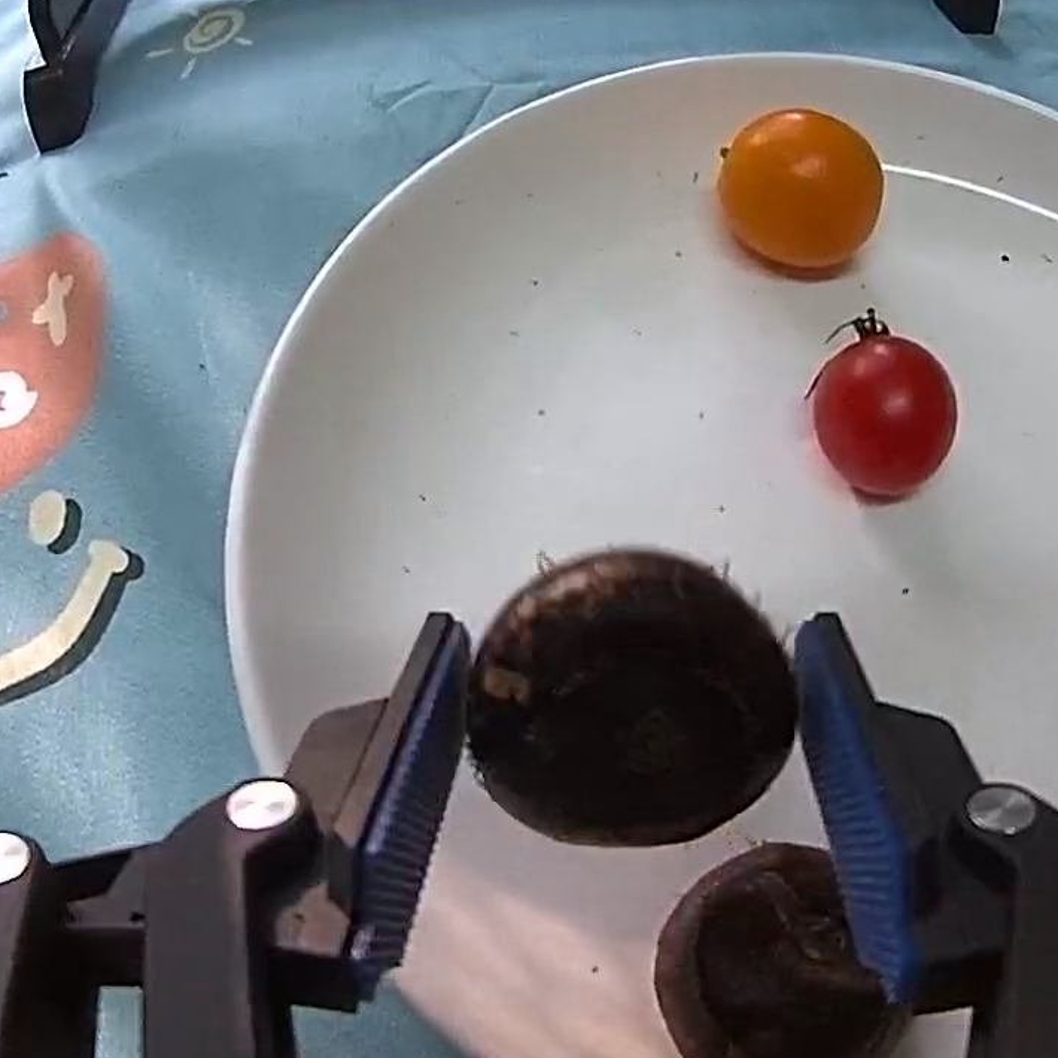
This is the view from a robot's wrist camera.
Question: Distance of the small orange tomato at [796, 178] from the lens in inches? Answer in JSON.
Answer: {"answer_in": 8.0}

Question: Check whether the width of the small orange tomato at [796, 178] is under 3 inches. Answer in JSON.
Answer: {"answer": true}

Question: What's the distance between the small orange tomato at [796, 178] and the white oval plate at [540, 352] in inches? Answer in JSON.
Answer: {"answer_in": 2.8}

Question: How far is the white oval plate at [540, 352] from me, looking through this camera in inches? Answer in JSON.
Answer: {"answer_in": 8.0}

